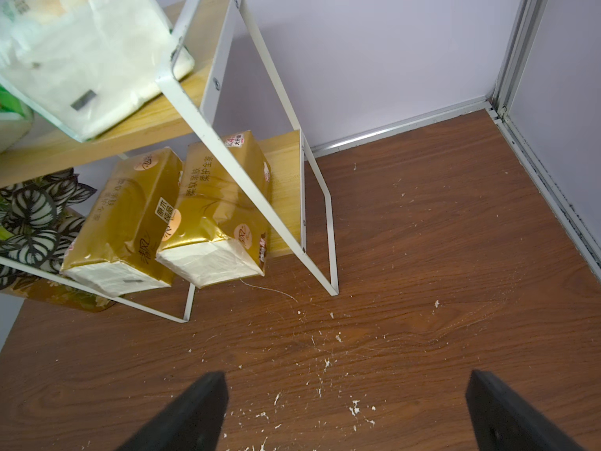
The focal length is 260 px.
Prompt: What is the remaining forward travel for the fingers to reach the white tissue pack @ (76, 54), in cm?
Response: 10.2

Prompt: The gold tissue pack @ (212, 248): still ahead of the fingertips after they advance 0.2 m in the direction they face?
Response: no

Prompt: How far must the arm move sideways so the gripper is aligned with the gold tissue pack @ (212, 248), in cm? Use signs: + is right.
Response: -11.3

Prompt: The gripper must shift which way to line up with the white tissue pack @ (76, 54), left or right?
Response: left

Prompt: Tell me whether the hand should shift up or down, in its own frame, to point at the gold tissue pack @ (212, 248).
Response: down

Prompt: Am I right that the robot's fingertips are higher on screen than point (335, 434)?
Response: yes

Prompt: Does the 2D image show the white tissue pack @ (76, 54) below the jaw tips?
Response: no

